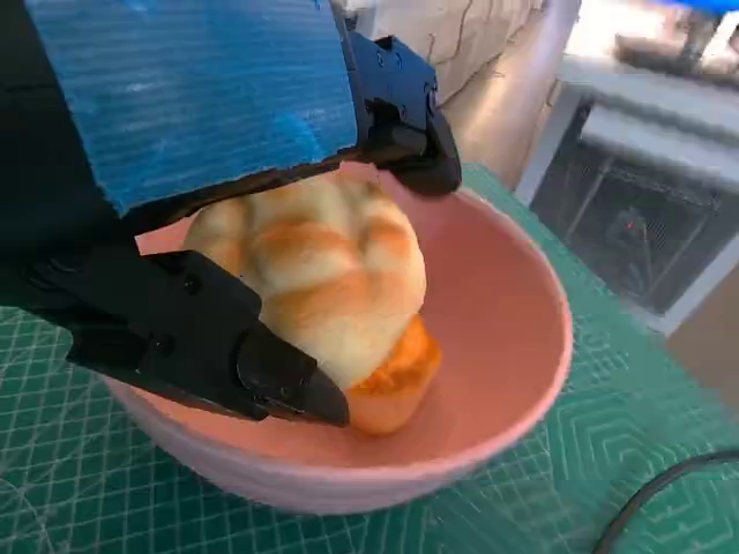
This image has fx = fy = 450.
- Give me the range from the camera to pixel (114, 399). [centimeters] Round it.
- around 23 centimeters
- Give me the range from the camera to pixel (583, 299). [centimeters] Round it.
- around 39 centimeters
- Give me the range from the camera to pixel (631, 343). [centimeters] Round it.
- around 35 centimeters
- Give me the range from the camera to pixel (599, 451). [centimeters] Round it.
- around 27 centimeters
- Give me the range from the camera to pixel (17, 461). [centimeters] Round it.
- around 20 centimeters
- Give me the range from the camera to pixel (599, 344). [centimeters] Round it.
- around 34 centimeters
